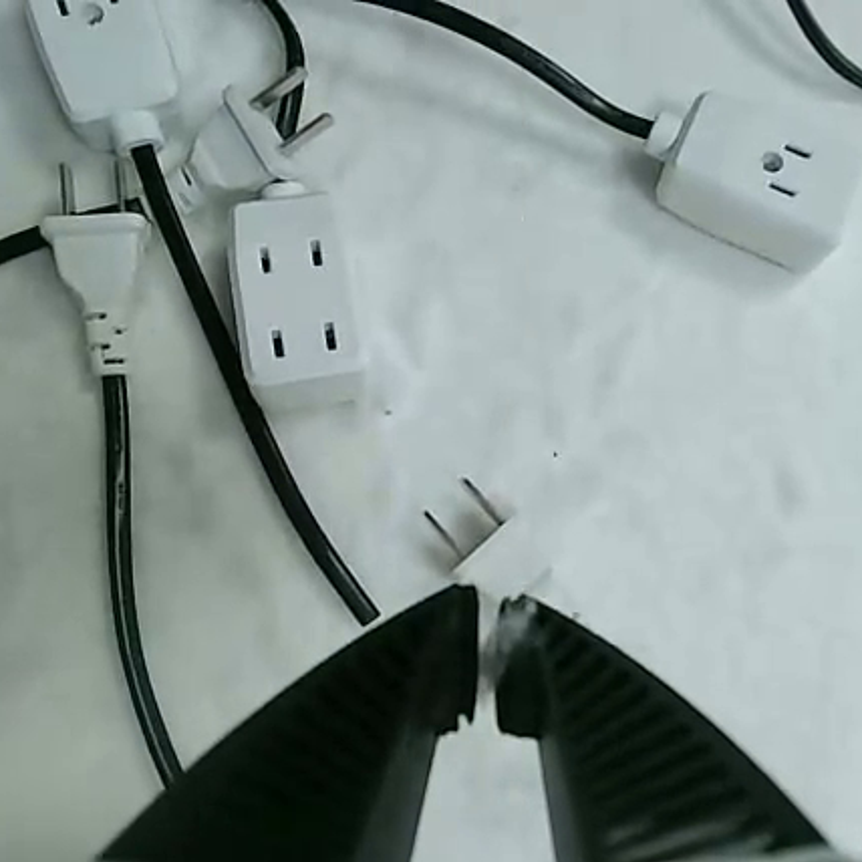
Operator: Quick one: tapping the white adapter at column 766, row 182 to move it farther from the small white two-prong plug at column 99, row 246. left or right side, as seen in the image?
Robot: left
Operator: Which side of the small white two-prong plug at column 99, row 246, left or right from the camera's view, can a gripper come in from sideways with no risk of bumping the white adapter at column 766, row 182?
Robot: left
